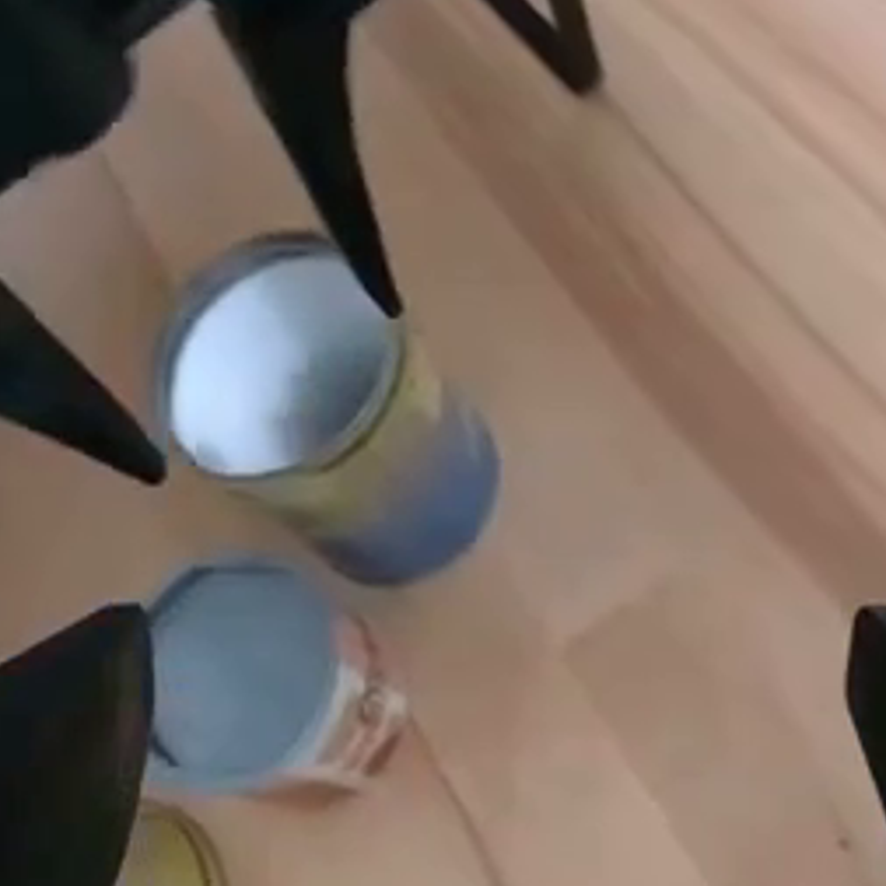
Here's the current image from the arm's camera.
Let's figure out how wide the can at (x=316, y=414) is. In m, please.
About 0.055 m
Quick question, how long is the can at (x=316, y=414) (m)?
About 0.112 m
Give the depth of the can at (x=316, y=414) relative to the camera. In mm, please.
About 278 mm
